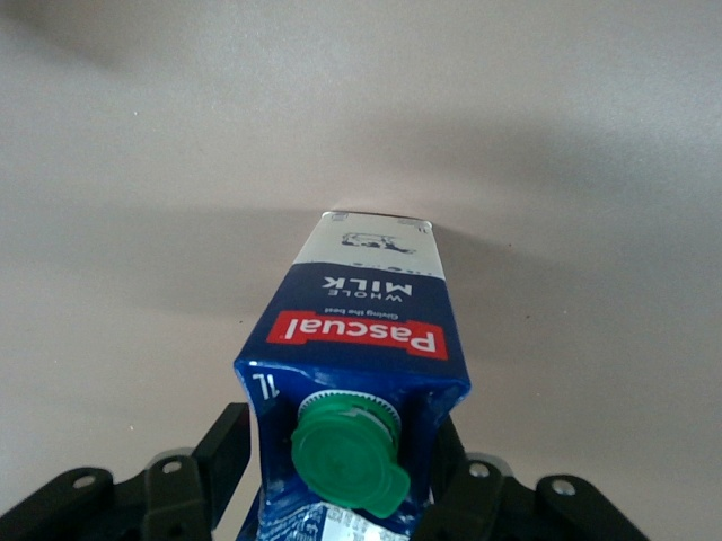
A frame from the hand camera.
<question>Which is the closer of the two, point (452,514) or point (135,108)?
A: point (135,108)
B: point (452,514)</question>
<answer>B</answer>
<question>closest to cam between point (470,496) and point (327,51)?
A: point (327,51)
B: point (470,496)</question>
<answer>B</answer>
<question>Give an estimate of the distance between point (470,496) and point (614,80).
A: 15.5 in
B: 10.4 in</question>
<answer>B</answer>
<question>Point (614,80) is how far from the camera?
A: 5.1 in
B: 10.2 in</question>
<answer>B</answer>
<question>From the camera, how far is point (109,79)?
A: 6.8 in
B: 10.8 in</question>
<answer>B</answer>
<question>Camera-to-point (386,120) range?
A: 18.0 in
B: 10.8 in</question>
<answer>B</answer>
